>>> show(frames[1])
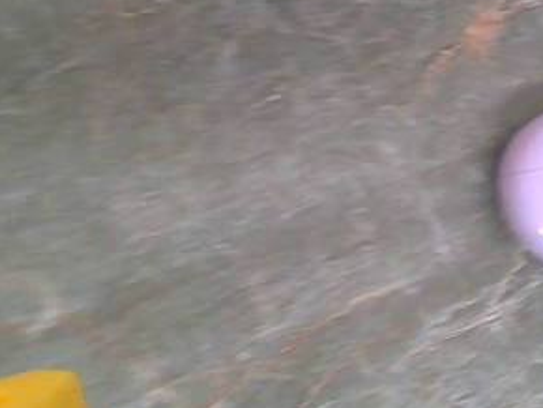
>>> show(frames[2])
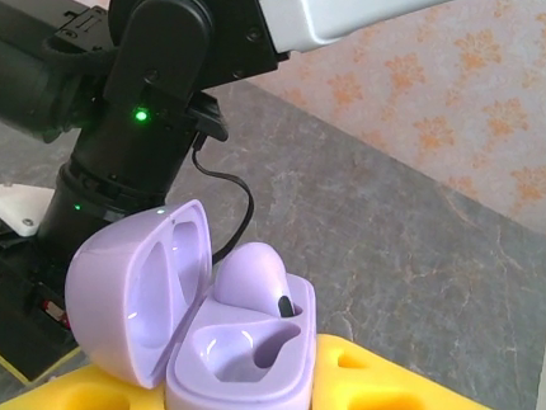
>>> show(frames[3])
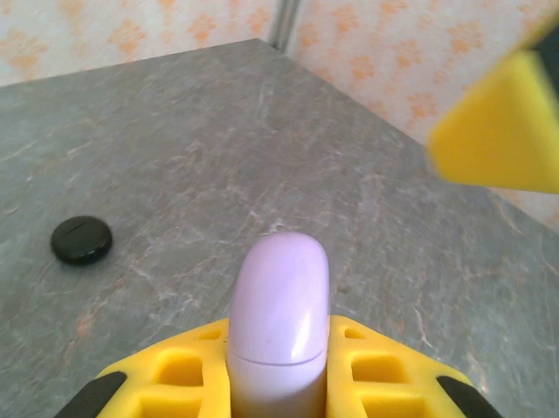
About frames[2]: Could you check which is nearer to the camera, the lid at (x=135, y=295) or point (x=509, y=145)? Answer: the lid at (x=135, y=295)
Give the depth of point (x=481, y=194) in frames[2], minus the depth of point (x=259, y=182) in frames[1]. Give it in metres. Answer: 0.489m
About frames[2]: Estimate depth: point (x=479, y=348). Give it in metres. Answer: 0.460m
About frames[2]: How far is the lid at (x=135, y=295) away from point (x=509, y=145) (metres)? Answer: 0.687m
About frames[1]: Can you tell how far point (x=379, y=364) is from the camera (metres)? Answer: 0.223m
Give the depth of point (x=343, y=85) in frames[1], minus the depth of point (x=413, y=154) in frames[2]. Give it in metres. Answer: -0.510m
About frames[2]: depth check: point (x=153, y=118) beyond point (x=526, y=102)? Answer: no
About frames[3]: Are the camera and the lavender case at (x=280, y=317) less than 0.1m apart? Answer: yes
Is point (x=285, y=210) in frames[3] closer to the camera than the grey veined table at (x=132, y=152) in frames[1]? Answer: no
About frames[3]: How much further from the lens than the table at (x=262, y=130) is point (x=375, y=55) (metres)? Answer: 0.137m
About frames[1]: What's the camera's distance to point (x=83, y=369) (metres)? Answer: 0.216m
